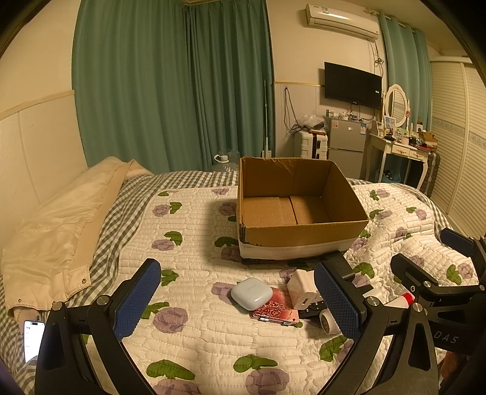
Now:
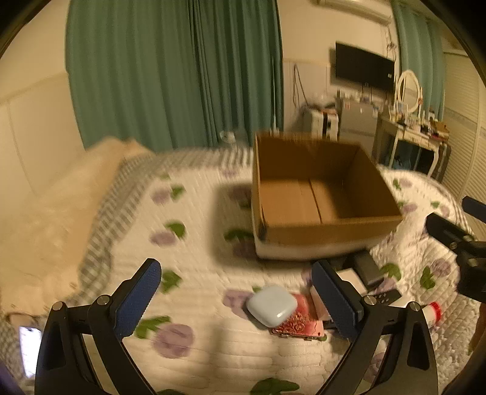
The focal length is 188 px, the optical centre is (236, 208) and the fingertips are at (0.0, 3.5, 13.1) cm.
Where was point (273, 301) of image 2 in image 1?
[251, 289]
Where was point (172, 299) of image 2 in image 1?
[170, 289]
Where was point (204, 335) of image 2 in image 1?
[196, 316]
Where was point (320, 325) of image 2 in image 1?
[295, 313]
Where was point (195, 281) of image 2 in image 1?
[190, 276]
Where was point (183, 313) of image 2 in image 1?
[179, 300]
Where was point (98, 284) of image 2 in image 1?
[107, 281]
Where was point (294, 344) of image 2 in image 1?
[272, 327]
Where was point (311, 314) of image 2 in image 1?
[287, 304]
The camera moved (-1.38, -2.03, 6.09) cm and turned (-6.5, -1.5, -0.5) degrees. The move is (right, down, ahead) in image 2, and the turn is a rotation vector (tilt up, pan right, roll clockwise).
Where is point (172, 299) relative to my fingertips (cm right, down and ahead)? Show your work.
Match in image 1: (170, 289)
Lens distortion: noticeable, but triangulation still works here
Without the rotation = (170, 289) rotated by (6.5, 1.5, 0.5) degrees = (177, 264)
Disparity in y = 264 - 299 = -35 px
Pixels from centre = 264 - 208 = 56 px
Depth = (focal length × move down - pixels from centre × move ahead) / disparity = (188 × (-2.03) - 56 × 6.09) / (-35) = (-381.64 - 341.04) / (-35) = -722.68 / (-35) = 20.6 cm
Right of the camera ≈ -8.0 cm
Down from the camera ≈ 11.4 cm
Offset = (right, down, depth) - fingertips = (-8.0, 11.4, 20.6) - (0.0, 3.5, 13.1) = (-8.0, 7.9, 7.5) cm
Between the fingers? no
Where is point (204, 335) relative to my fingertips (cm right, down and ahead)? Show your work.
Match in image 1: (196, 316)
Lens distortion: too large to triangulate
Estimated depth ≈ 15.9 cm
Right of the camera ≈ -3.2 cm
Down from the camera ≈ 13.2 cm
Offset = (right, down, depth) - fingertips = (-3.2, 13.2, 15.9) - (0.0, 3.5, 13.1) = (-3.2, 9.7, 2.8) cm
Between the fingers? no
